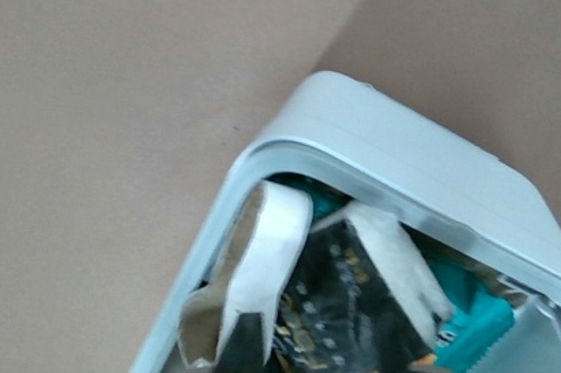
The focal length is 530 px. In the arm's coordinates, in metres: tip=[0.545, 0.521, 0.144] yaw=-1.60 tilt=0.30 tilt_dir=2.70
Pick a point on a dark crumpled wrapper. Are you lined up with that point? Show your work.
Dark crumpled wrapper: pixel (322, 297)
Going straight down, the gripper lands at: (326, 303)
Error right in the image: about -0.001 m
Error up in the image: about 0.002 m
Image right, in the arm's axes = (cos(yaw), sin(yaw)) = (cos(-1.60), sin(-1.60)) = (-0.029, -1.000)
Image up, in the arm's axes = (-sin(yaw), cos(yaw)) = (1.000, -0.029)
Move = error right * image right + error up * image up = -0.001 * (-0.029, -1.000) + 0.002 * (1.000, -0.029) = (0.002, 0.001) m
Target = tip + move = (0.545, 0.521) + (0.002, 0.001) = (0.547, 0.522) m
Distance to move = sqrt(0.002^2 + 0.001^2) = 0.002 m
Lined up (within 0.02 m)? 0.002 < 0.02, so yes
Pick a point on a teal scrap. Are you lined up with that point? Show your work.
Teal scrap: pixel (472, 331)
Going straight down, the gripper lands at: (326, 303)
Error right in the image: about 0.054 m
Error up in the image: about -0.026 m
Image right, in the arm's axes = (cos(yaw), sin(yaw)) = (cos(-1.60), sin(-1.60)) = (-0.029, -1.000)
Image up, in the arm's axes = (-sin(yaw), cos(yaw)) = (1.000, -0.029)
Move = error right * image right + error up * image up = 0.054 * (-0.029, -1.000) + (-0.026) * (1.000, -0.029) = (-0.028, -0.053) m
Target = tip + move = (0.545, 0.521) + (-0.028, -0.053) = (0.517, 0.468) m
Distance to move = sqrt((-0.028)^2 + (-0.053)^2) = 0.060 m
Lined up (within 0.02 m)? 0.060 >= 0.02, so no
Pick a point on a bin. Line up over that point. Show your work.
Bin: pixel (390, 140)
Going straight down, the gripper lands at: (326, 303)
Error right in the image: about 0.019 m
Error up in the image: about 0.039 m
Image right, in the arm's axes = (cos(yaw), sin(yaw)) = (cos(-1.60), sin(-1.60)) = (-0.029, -1.000)
Image up, in the arm's axes = (-sin(yaw), cos(yaw)) = (1.000, -0.029)
Move = error right * image right + error up * image up = 0.019 * (-0.029, -1.000) + 0.039 * (1.000, -0.029) = (0.038, -0.020) m
Target = tip + move = (0.545, 0.521) + (0.038, -0.020) = (0.583, 0.501) m
Distance to move = sqrt(0.038^2 + (-0.020)^2) = 0.043 m
Already lined up (within 0.02 m)? 0.043 >= 0.02, so no
